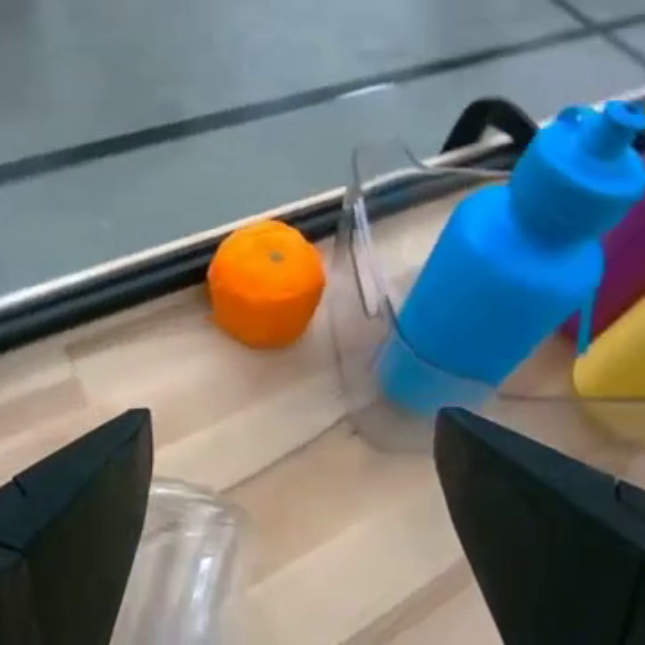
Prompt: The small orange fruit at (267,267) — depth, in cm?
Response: 34.2 cm

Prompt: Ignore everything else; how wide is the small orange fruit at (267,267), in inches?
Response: 2.7 in

